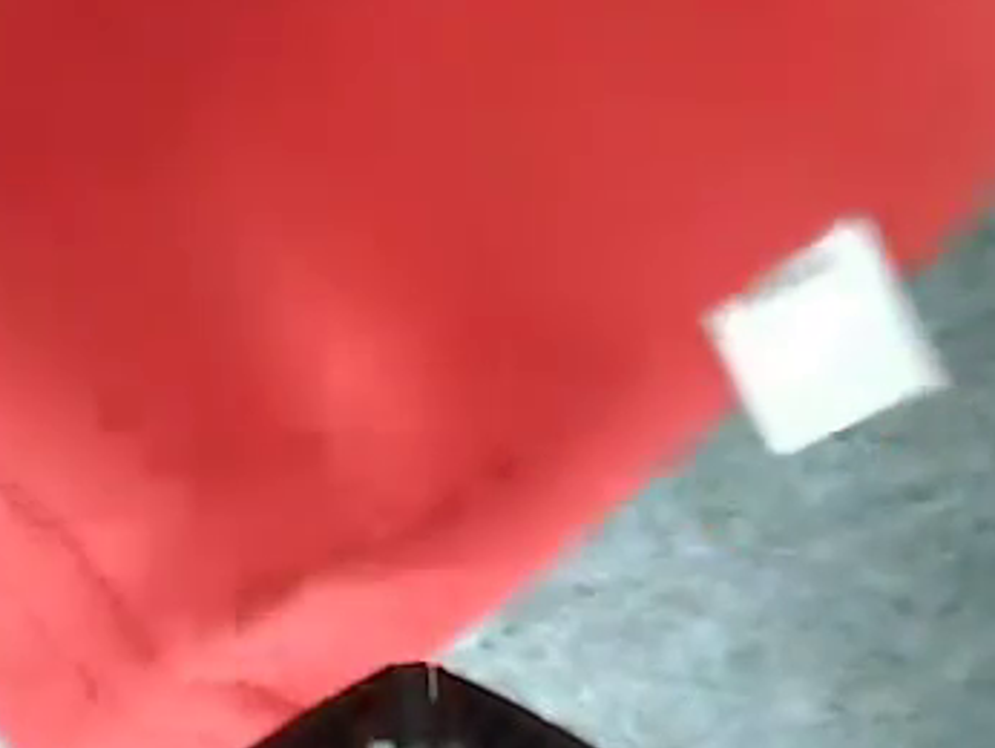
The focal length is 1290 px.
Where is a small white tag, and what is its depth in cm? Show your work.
Pixel: (826, 338)
Edges: (735, 382), (908, 298)
Size in pixels = sqrt((908 - 735)**2 + (382 - 298)**2) = 192 px
True size ~ 2.0 cm
Depth = focal length * true size / size in pixels = 1290 * 2.0 / 192 = 13.4 cm
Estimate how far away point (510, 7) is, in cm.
11.4
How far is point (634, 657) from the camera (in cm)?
16.0
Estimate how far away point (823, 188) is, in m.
0.13
